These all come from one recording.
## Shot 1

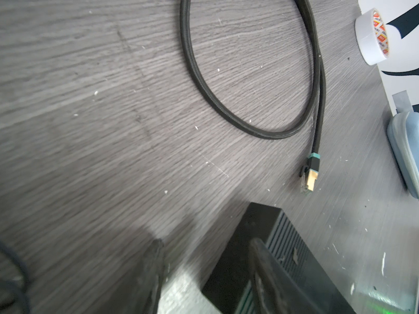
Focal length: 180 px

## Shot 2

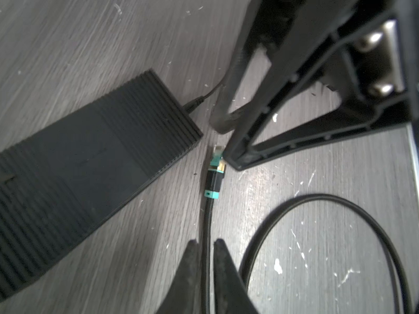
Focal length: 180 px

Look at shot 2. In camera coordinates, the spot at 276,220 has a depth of 16.7 centimetres.
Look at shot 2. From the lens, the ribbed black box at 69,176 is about 10.6 centimetres away.
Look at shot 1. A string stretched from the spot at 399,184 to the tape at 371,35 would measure 27.9 centimetres.
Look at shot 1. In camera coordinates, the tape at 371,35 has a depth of 31.0 centimetres.
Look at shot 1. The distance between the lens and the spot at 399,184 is 37.1 centimetres.
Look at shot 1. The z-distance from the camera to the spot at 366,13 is 32.4 centimetres.
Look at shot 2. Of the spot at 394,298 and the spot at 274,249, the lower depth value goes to the spot at 274,249.
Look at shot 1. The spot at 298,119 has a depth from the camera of 19.1 centimetres.
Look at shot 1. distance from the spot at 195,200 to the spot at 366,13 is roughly 46.0 centimetres
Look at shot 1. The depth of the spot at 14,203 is 7.0 centimetres.
